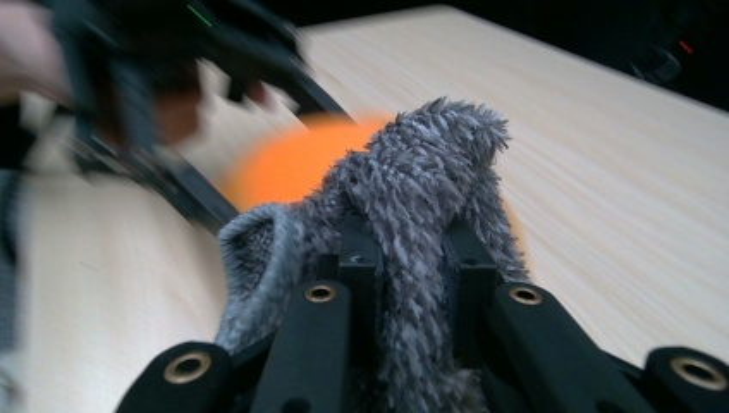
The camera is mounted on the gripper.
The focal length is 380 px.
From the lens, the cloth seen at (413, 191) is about 8 centimetres away.
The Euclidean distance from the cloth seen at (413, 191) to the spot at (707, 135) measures 42 centimetres.
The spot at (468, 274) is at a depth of 7 centimetres.
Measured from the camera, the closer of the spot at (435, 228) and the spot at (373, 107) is the spot at (435, 228).
